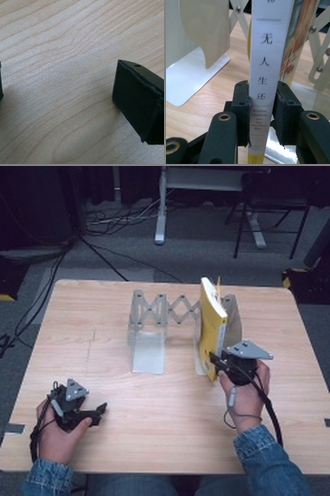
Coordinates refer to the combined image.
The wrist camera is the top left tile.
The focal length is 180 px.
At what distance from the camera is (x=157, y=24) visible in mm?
143

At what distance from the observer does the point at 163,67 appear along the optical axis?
12.7cm

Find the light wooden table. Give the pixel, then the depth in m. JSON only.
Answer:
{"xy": [57, 28], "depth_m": 0.125}

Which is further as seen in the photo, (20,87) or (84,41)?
(84,41)

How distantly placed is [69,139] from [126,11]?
10.5 cm

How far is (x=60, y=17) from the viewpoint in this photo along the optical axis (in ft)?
0.43

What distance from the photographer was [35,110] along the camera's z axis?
9.8cm

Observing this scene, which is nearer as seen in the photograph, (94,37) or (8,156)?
(8,156)

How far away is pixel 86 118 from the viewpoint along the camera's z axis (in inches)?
4.01

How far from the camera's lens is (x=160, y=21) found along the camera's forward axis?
14.4 cm

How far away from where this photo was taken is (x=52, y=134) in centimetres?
9.4

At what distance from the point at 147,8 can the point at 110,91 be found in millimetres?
80

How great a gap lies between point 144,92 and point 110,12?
0.275 ft

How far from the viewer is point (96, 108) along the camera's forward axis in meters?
0.11

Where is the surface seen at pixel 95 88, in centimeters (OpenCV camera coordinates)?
(0.7, 0.4, 11.1)

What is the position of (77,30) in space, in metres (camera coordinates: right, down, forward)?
(-0.003, -0.037, 0.127)
